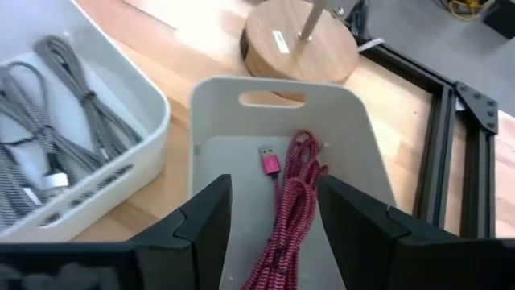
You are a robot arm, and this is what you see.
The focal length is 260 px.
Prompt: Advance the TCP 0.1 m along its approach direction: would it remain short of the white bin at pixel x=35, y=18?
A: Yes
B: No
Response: A

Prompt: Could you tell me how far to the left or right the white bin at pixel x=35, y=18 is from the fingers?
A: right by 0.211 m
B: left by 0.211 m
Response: B

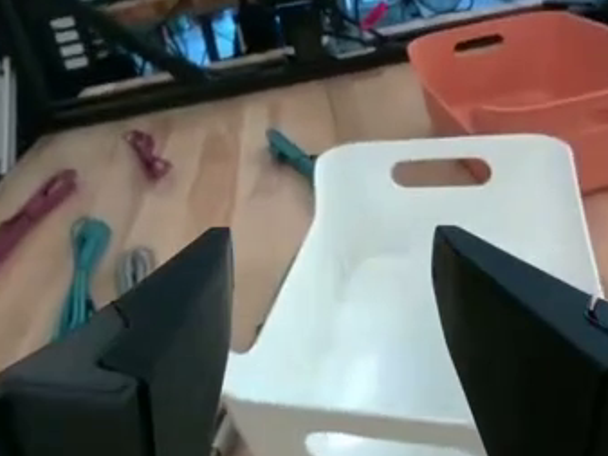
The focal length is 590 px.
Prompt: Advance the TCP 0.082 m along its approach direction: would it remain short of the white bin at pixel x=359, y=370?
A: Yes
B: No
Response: A

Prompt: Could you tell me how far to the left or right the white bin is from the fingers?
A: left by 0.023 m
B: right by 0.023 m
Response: B

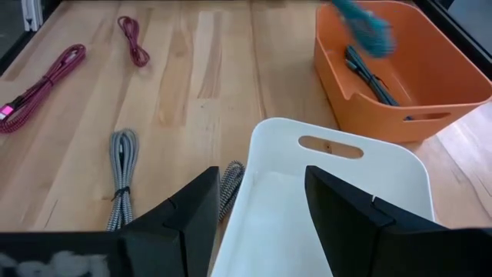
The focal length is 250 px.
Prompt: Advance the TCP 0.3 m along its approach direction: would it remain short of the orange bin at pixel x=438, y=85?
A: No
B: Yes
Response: A

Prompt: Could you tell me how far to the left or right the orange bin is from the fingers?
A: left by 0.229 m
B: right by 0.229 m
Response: B

